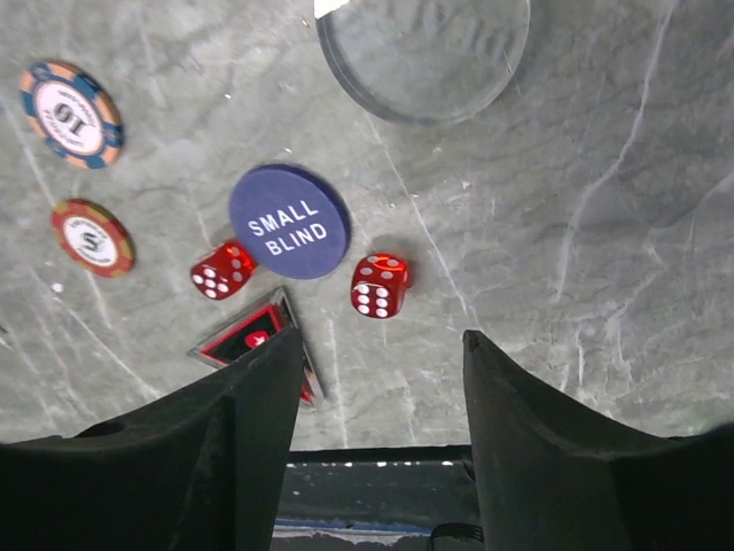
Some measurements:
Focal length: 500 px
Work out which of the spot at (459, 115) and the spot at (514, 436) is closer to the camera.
the spot at (514, 436)
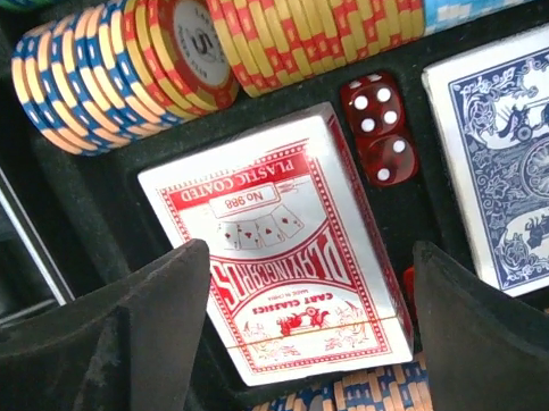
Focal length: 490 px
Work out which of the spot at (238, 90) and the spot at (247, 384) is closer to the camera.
the spot at (238, 90)
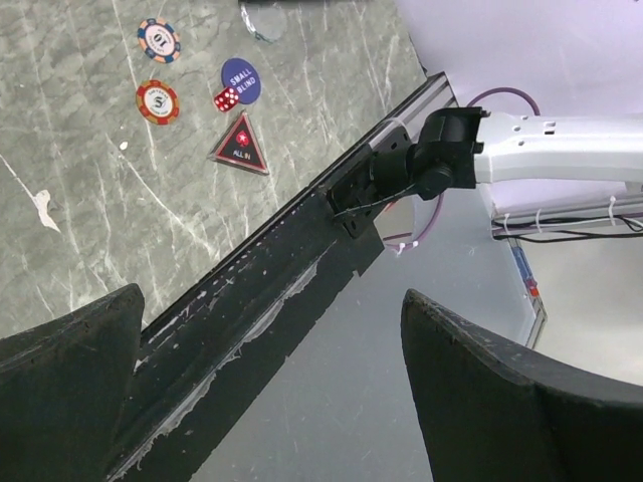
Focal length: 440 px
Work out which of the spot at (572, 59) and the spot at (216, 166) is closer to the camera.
the spot at (216, 166)
